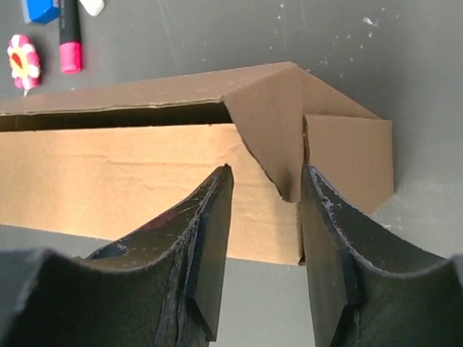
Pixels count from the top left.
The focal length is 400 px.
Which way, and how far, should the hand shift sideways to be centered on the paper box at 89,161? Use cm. 9.7 centimeters to the left.
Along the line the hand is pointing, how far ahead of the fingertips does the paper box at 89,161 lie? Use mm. 40 millimeters.
